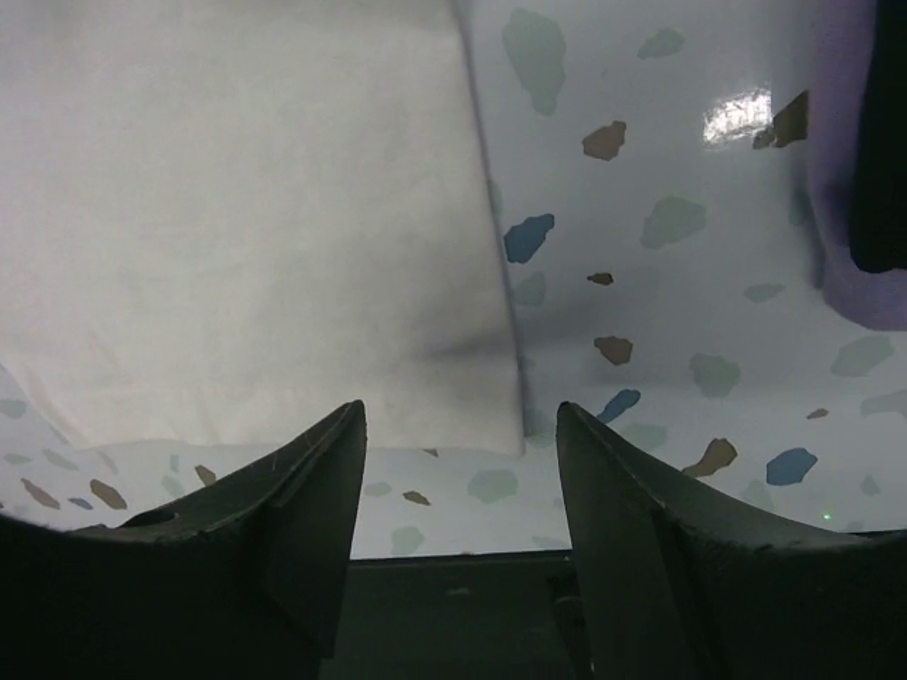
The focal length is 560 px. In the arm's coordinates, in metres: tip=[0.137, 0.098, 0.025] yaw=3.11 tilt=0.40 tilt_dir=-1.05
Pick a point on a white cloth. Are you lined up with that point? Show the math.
White cloth: at (250, 241)
Spot straight below the gripper: (474, 374)
Gap right in the picture ~ -0.064 m
Gap up in the picture ~ 0.037 m
Picture right, in the arm's axes = (cos(yaw), sin(yaw)) = (cos(3.11), sin(3.11)) = (-1.000, 0.032)
Picture up, in the arm's axes = (-sin(yaw), cos(yaw)) = (-0.032, -1.000)
Move = gap right * picture right + gap up * picture up = -0.064 * (-1.000, 0.032) + 0.037 * (-0.032, -1.000) = (0.063, -0.039) m
Target = tip + move = (0.137, 0.098) + (0.063, -0.039) = (0.200, 0.059) m
Distance to move = sqrt(0.063**2 + (-0.039)**2) = 0.074 m
Lined up (within 0.02 m)? 0.074 >= 0.02, so no
